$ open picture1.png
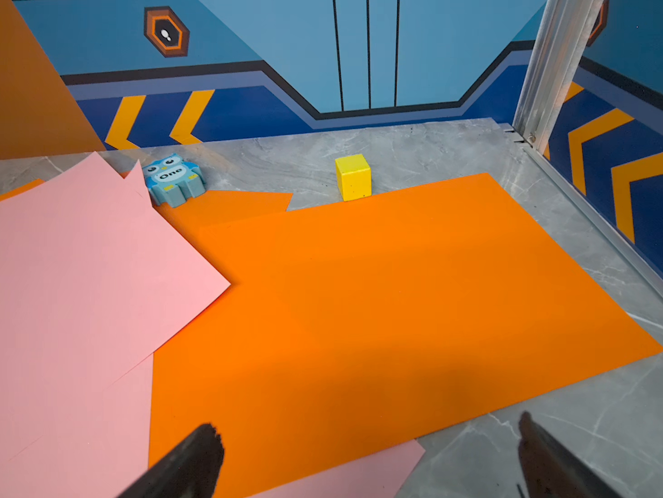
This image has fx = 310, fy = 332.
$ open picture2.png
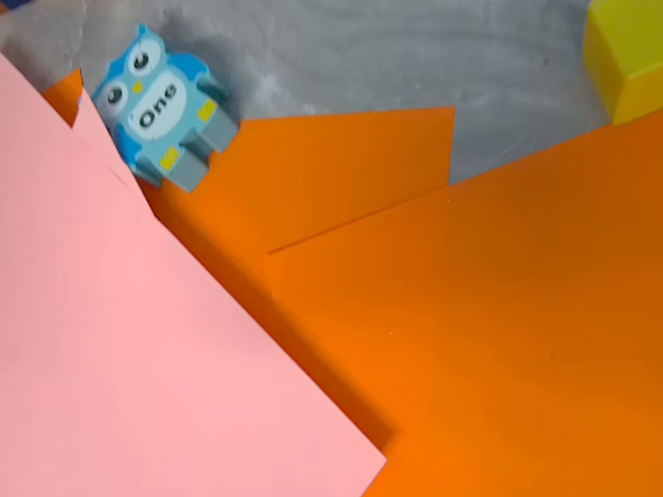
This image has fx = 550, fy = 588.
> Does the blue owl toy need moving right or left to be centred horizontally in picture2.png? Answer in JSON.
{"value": "right"}
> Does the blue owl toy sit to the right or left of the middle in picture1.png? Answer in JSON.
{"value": "left"}
